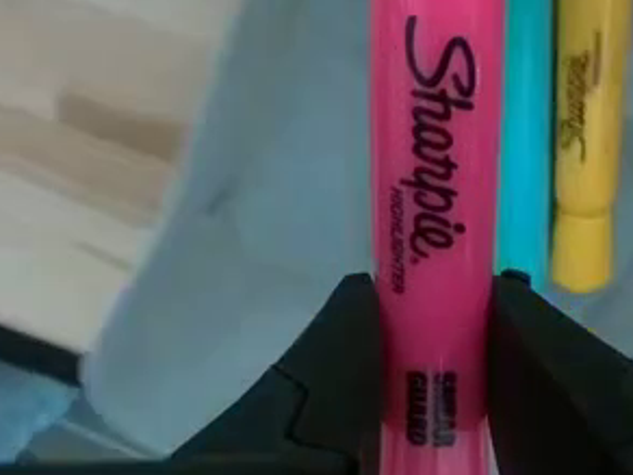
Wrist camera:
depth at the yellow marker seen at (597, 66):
16 cm
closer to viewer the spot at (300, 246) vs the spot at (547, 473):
the spot at (547, 473)
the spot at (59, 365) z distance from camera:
29 cm
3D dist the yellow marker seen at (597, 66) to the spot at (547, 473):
11 cm
